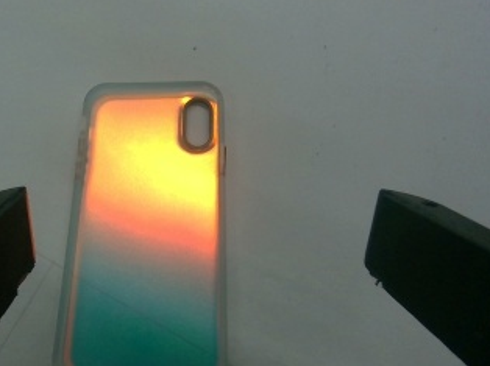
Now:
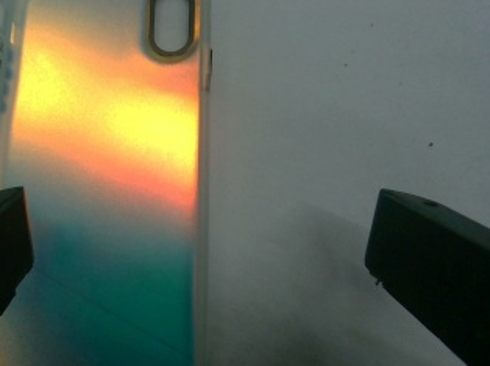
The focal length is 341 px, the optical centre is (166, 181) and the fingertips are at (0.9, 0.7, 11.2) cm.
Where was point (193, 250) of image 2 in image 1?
[216, 283]
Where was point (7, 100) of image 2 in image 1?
[85, 178]
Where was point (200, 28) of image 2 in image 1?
[217, 130]
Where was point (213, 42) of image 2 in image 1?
[226, 142]
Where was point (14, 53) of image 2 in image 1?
[90, 145]
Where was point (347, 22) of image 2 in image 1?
[317, 125]
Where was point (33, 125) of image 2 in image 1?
[104, 197]
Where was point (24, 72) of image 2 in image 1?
[96, 158]
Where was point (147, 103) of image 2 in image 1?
[182, 182]
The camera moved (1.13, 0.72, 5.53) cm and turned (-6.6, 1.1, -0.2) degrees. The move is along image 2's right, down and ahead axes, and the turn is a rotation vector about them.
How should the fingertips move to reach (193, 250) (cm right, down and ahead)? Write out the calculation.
In image 1: (216, 283)
Lens distortion: small
With the camera's turn undone = (216, 283) rotated by (6.6, -1.1, 0.2) degrees = (208, 241)
Disparity in x = 208 - 193 = 15 px
Pixels from centre = 208 - 166 = 42 px
Depth = (focal length × move right - pixels from centre × move ahead) / disparity = (341 × 1.13 - 42 × 5.53) / 15 = (385.33 - 232.26) / 15 = 153.07 / 15 = 10.2 cm
Right of the camera = (x - centre x) × depth / focal length = (193 - 166) × 10.2 / 341 = 0.8 cm
Down from the camera = (y - centre y) × depth / focal length = (250 - 181) × 10.2 / 341 = 2.1 cm
Offset = (right, down, depth) - fingertips = (0.8, 2.1, 10.2) - (0.9, 0.7, 11.2) = (-0.1, 1.4, -1.0) cm
Between the fingers? maybe
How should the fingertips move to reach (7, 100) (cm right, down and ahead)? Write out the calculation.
In image 1: (85, 178)
Lens distortion: small
With the camera's turn undone = (85, 178) rotated by (6.6, -1.1, 0.2) degrees = (77, 138)
Disparity in x = 77 - 7 = 70 px
Pixels from centre = 77 - 166 = -89 px
Depth = (focal length × move right - pixels from centre × move ahead) / disparity = (341 × 1.13 - (-89) × 5.53) / 70 = (385.33 - (-492.17)) / 70 = 877.5 / 70 = 12.5 cm
Right of the camera = (x - centre x) × depth / focal length = (7 - 166) × 12.5 / 341 = -5.8 cm
Down from the camera = (y - centre y) × depth / focal length = (100 - 181) × 12.5 / 341 = -3.0 cm
Offset = (right, down, depth) - fingertips = (-5.8, -3.0, 12.5) - (0.9, 0.7, 11.2) = (-6.7, -3.7, 1.3) cm
Between the fingers? no
